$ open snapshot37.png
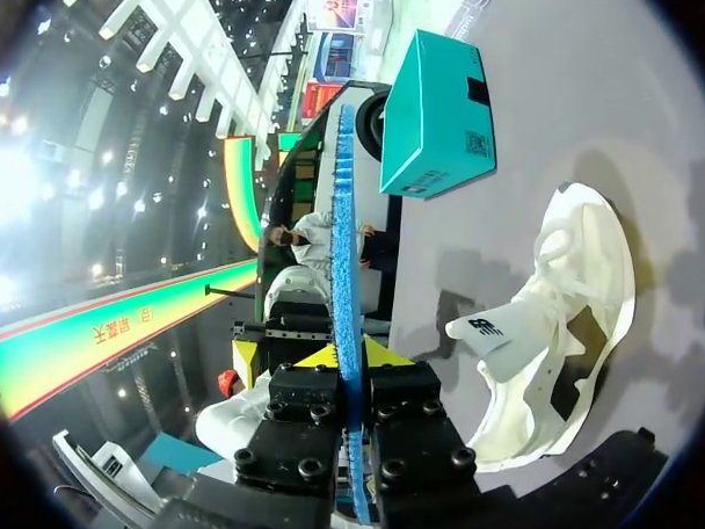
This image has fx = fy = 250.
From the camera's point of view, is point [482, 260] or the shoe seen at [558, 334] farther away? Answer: Point [482, 260]
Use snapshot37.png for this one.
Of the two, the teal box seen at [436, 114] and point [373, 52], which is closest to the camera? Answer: The teal box seen at [436, 114]
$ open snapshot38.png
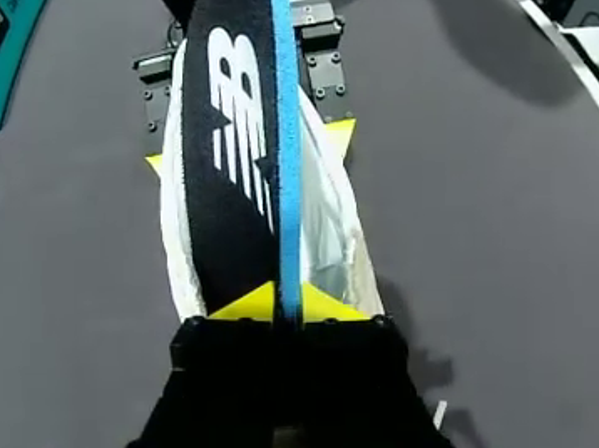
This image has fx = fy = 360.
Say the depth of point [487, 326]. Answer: 0.20 metres
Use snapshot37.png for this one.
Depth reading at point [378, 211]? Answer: 2.61 metres
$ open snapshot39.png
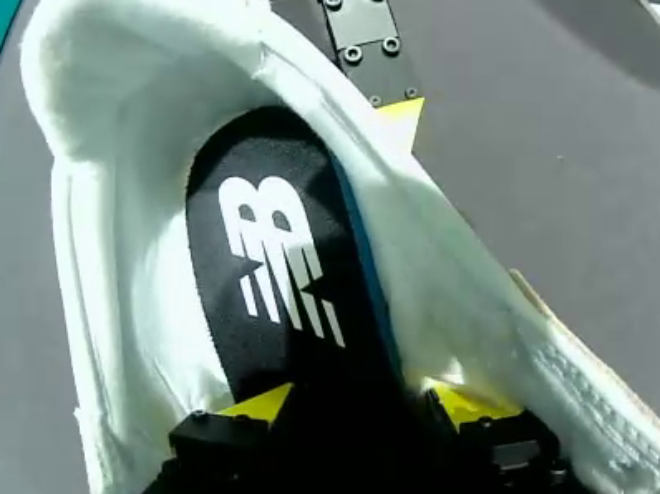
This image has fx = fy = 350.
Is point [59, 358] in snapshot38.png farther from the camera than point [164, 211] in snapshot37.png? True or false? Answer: False
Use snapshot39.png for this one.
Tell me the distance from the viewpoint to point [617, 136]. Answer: 0.14 metres
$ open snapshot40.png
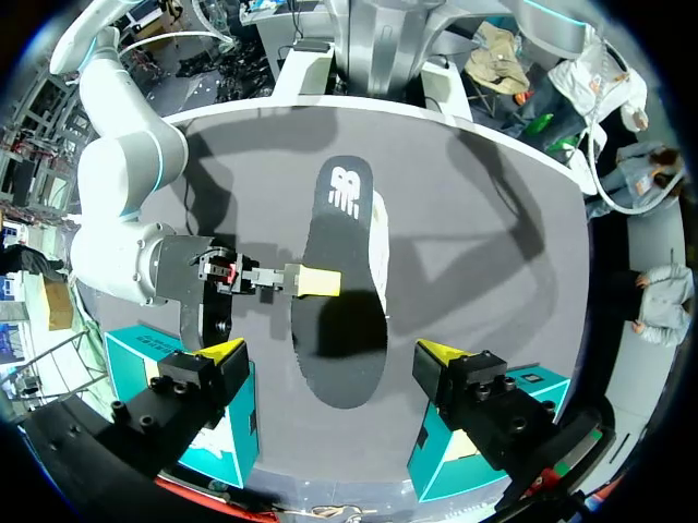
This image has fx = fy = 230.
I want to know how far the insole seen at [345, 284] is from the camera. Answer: 0.21 metres
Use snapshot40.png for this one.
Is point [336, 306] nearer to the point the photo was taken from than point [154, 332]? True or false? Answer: True
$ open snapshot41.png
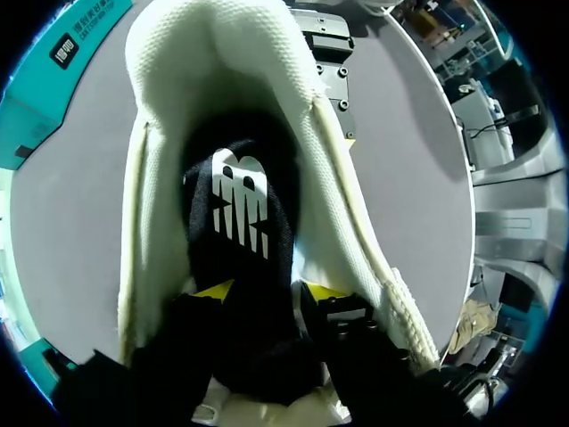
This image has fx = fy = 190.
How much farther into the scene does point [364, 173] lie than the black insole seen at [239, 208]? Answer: 0.06 metres
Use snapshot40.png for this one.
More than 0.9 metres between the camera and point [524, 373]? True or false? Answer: False
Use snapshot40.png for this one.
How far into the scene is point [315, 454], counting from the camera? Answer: 0.42 metres
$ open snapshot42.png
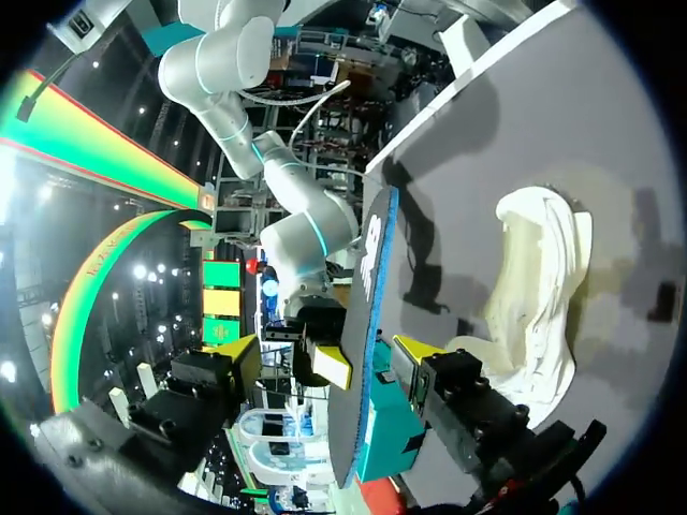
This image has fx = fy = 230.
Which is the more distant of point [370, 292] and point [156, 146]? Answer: Point [156, 146]
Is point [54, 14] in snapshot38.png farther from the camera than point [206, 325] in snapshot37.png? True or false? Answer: False
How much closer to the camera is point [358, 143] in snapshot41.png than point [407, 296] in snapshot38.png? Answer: 0.06 metres
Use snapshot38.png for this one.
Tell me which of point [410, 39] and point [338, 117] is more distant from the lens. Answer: Point [410, 39]
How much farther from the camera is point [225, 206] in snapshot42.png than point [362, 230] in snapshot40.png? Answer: 1.82 metres
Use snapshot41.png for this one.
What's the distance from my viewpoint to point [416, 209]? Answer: 0.16 metres
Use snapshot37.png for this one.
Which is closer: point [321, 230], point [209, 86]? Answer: Point [321, 230]
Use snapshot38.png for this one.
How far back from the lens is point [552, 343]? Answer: 0.19 metres
